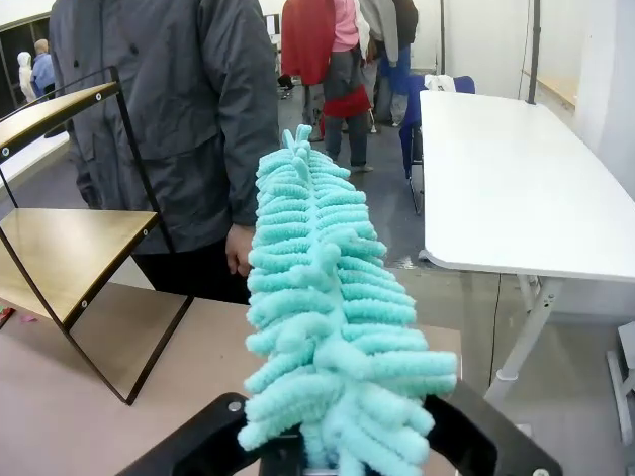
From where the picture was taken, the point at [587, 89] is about 104 cm away.
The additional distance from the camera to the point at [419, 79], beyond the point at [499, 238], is 150 cm.
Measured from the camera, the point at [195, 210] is 68 cm away.
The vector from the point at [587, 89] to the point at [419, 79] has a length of 121 cm.
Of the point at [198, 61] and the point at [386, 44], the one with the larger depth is the point at [386, 44].
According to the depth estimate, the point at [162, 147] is 58 cm from the camera.
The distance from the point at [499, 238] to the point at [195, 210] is 57 cm.
